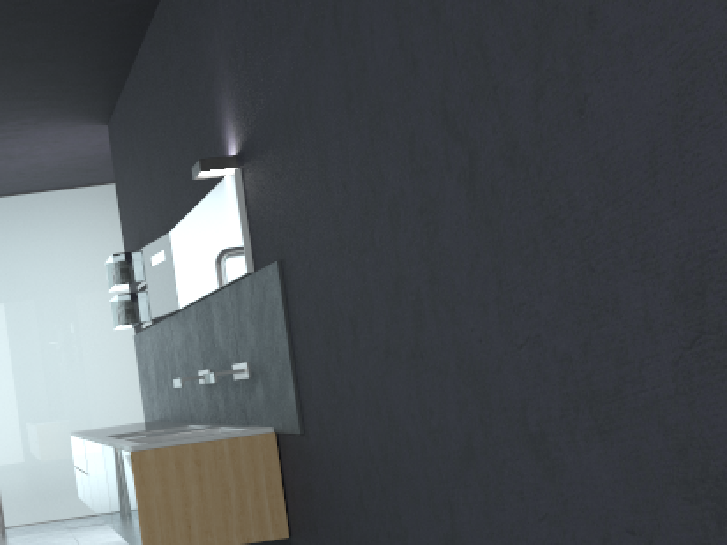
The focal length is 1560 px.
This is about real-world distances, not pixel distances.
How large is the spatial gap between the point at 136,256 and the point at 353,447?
6.59m

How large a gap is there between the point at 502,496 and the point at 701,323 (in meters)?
1.44

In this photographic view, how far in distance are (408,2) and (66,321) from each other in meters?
13.4

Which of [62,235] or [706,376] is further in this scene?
[62,235]

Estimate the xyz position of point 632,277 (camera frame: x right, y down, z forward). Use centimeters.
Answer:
(57, 1, 350)

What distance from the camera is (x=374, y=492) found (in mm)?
5964

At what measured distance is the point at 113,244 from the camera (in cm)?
1791

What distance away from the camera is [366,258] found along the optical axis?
5688 millimetres

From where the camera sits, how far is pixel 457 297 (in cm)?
470

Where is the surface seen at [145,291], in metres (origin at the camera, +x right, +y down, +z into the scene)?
(-1.75, 0.15, 12.50)

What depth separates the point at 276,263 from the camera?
7.20 meters

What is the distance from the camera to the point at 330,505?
6.76 metres

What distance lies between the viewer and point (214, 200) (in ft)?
28.1

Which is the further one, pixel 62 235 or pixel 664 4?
pixel 62 235

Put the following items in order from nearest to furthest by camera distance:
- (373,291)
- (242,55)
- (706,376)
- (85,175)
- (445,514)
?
1. (706,376)
2. (445,514)
3. (373,291)
4. (242,55)
5. (85,175)

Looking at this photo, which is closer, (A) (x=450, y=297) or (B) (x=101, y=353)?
(A) (x=450, y=297)

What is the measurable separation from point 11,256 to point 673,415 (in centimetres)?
1498

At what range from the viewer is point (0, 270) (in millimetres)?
17569

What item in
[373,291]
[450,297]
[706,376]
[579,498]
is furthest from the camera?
[373,291]

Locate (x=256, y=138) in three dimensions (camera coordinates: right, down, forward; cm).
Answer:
(-50, -63, 741)

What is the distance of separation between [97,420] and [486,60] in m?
14.0

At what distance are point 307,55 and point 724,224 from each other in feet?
11.0

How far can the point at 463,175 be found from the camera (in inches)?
178
